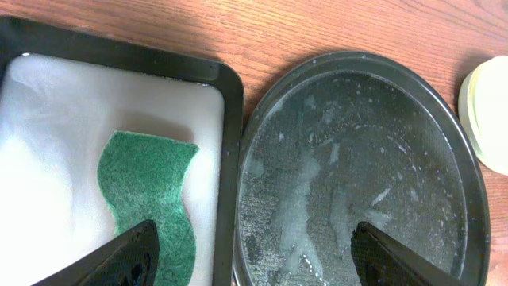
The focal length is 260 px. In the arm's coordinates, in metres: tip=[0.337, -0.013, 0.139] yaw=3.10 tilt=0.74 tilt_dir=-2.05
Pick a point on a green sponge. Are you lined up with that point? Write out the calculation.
Green sponge: at (145, 160)
Going straight down, the gripper lands at: (195, 211)
Gap right in the picture ≈ -0.043 m
Gap up in the picture ≈ 0.038 m
Picture right, in the arm's axes = (cos(yaw), sin(yaw)) = (cos(3.10), sin(3.10)) = (-0.999, 0.042)
Picture up, in the arm's axes = (-sin(yaw), cos(yaw)) = (-0.042, -0.999)
Move = gap right · picture right + gap up · picture up = -0.043 · (-0.999, 0.042) + 0.038 · (-0.042, -0.999) = (0.041, -0.040) m
Goal = tip + move = (0.337, -0.013) + (0.041, -0.040) = (0.378, -0.053) m
Length of the move = √(0.041² + (-0.040)²) = 0.057 m
Lined up (within 0.02 m)? 0.057 ≥ 0.02, so no
